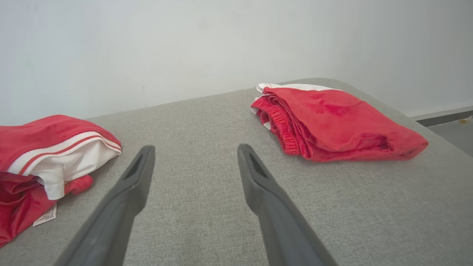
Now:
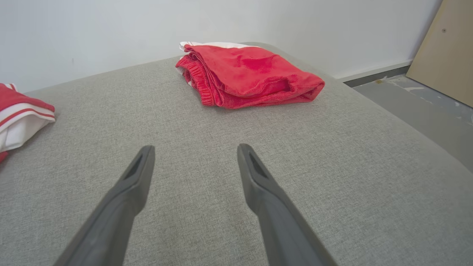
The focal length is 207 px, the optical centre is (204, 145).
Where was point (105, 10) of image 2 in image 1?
[178, 44]
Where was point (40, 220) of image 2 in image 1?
[129, 261]
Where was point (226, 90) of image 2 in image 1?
[317, 144]
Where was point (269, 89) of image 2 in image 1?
[363, 144]
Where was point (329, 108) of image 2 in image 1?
[432, 171]
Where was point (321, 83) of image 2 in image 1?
[424, 143]
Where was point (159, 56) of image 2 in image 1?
[222, 86]
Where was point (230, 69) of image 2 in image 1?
[315, 116]
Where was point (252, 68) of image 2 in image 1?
[337, 115]
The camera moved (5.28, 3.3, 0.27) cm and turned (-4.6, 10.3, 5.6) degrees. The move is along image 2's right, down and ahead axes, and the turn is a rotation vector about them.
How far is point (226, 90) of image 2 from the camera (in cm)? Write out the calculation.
In image 1: (317, 144)
Lens distortion: small
Corrected for the turn = (317, 144) rotated by (4.6, -10.3, -5.6) degrees = (272, 119)
Parallax in x = 272 - 226 = 46 px
Pixels from centre = 272 - 204 = 68 px
Depth = (focal length · move right - pixels from centre · move ahead) / parallax = (207 · 5.28 - 68 · 0.27) / 46 = (1092.96 - 18.36) / 46 = 1074.6 / 46 = 23.4 cm
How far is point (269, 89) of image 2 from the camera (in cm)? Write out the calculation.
In image 1: (363, 144)
Lens distortion: small
Corrected for the turn = (363, 144) rotated by (4.6, -10.3, -5.6) degrees = (310, 116)
Parallax in x = 310 - 269 = 41 px
Pixels from centre = 310 - 204 = 106 px
Depth = (focal length · move right - pixels from centre · move ahead) / parallax = (207 · 5.28 - 106 · 0.27) / 41 = (1092.96 - 28.62) / 41 = 1064.34 / 41 = 26.0 cm
